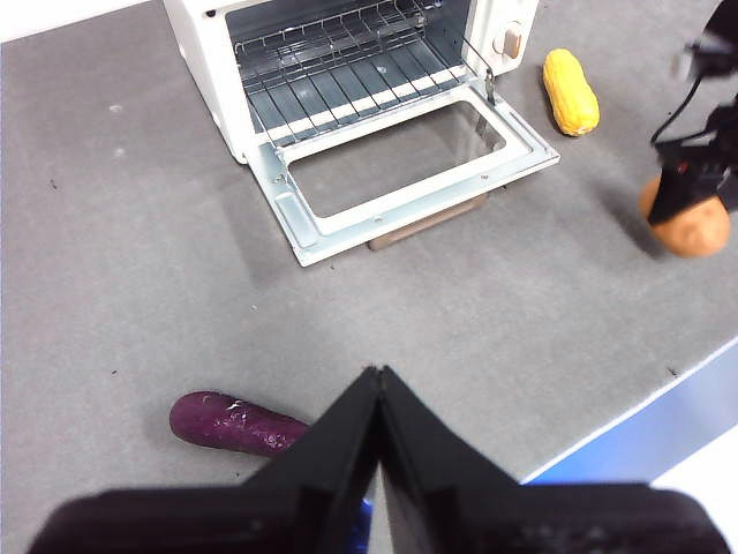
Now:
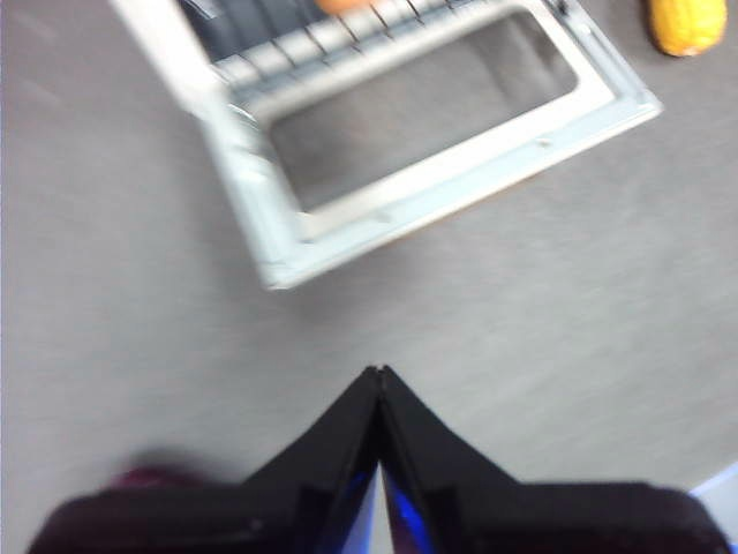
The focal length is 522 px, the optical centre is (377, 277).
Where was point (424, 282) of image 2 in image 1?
[406, 274]
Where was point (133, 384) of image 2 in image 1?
[184, 344]
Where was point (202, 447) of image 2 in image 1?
[238, 387]
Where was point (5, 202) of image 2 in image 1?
[88, 220]
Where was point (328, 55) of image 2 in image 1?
[339, 126]
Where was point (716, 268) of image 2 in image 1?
[612, 265]
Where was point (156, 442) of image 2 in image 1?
[201, 384]
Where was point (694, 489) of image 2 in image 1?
[611, 413]
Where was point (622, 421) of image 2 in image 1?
[554, 366]
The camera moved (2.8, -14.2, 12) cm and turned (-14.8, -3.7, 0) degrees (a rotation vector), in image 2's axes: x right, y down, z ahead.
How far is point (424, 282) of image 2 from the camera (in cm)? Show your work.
Match in image 1: (406, 274)
Lens distortion: small
Without the rotation = (406, 274) rotated by (14.8, 3.7, 0) degrees = (442, 135)
Parallax in y = 135 - 282 = -147 px
Pixels from centre = 135 - 277 = -142 px
Depth = (focal length * move down - pixels from centre * move ahead) / parallax = (522 * (-14.2) - (-142) * 12) / (-147) = (-7412.4 - (-1704)) / (-147) = -5708.4 / (-147) = 38.8 cm
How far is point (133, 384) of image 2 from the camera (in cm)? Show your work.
Match in image 1: (184, 344)
Lens distortion: small
Without the rotation = (184, 344) rotated by (14.8, 3.7, 0) degrees = (222, 208)
Parallax in y = 208 - 384 = -176 px
Pixels from centre = 208 - 277 = -69 px
Depth = (focal length * move down - pixels from centre * move ahead) / parallax = (522 * (-14.2) - (-69) * 12) / (-176) = (-7412.4 - (-828)) / (-176) = -6584.4 / (-176) = 37.4 cm
